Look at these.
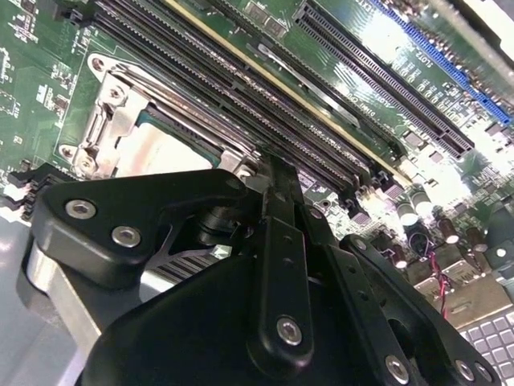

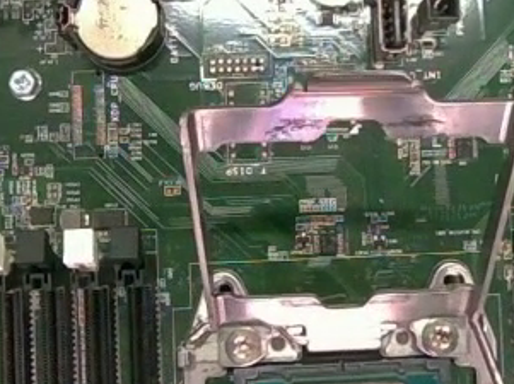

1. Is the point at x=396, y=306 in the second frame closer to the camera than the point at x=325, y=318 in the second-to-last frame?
No
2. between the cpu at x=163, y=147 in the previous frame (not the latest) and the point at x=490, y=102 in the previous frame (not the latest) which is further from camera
The cpu at x=163, y=147 in the previous frame (not the latest)
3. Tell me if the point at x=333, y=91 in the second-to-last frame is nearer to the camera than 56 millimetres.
No
